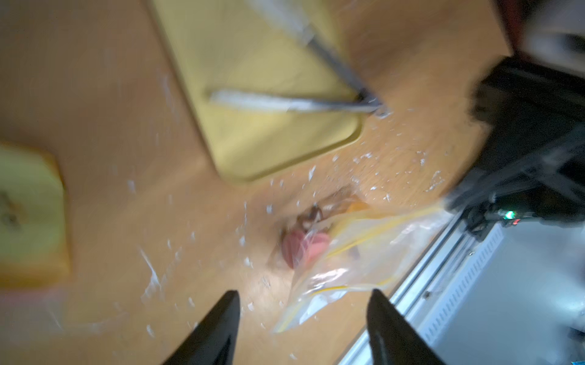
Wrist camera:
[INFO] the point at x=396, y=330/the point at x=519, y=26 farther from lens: the point at x=519, y=26
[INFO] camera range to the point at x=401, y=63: 367 millimeters
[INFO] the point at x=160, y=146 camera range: 233 millimeters
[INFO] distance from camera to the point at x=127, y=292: 218 millimeters
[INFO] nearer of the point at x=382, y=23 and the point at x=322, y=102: the point at x=322, y=102
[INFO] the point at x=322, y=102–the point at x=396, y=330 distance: 279 millimeters
